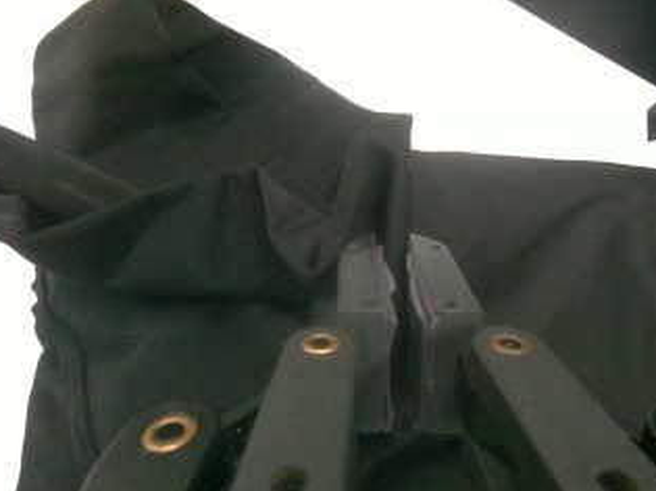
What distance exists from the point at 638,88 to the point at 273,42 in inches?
11.93

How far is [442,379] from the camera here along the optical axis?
7.7 centimetres

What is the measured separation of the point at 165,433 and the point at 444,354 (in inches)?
1.76

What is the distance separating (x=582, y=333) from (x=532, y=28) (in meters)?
0.31

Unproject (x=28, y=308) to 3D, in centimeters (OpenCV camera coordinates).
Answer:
(-10.4, 2.2, 16.0)

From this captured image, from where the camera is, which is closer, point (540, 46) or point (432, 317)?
point (432, 317)

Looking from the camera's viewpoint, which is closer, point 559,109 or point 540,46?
point 559,109

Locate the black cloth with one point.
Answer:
(217,215)

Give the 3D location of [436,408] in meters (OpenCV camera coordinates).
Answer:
(0.019, 0.029, 0.079)

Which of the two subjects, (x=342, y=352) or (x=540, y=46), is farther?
(x=540, y=46)

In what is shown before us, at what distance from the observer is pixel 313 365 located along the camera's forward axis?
66 mm

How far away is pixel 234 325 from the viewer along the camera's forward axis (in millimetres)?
163

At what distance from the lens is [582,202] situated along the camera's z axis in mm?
248

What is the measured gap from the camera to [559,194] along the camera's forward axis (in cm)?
24.9

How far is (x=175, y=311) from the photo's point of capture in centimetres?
16.2

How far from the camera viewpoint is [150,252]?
16.1 centimetres

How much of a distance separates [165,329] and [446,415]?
108mm

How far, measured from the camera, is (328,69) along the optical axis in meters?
0.28
